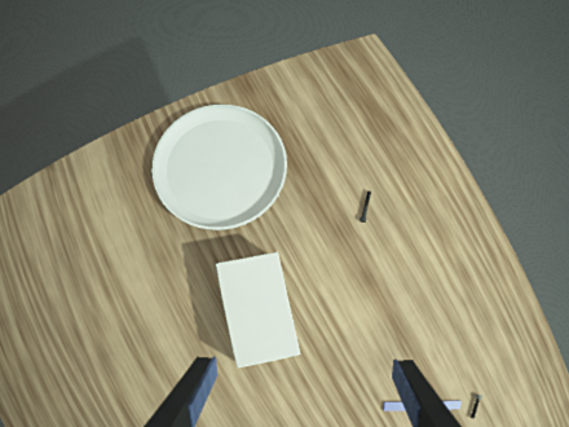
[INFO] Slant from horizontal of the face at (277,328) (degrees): 0
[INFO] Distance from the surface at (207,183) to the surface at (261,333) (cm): 17.2
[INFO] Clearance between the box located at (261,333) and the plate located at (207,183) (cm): 3.7
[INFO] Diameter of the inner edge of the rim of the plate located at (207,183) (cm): 14.3
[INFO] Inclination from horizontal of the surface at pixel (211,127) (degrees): 1
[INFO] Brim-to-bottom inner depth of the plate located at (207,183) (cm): 1.2
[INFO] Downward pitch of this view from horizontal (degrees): 73
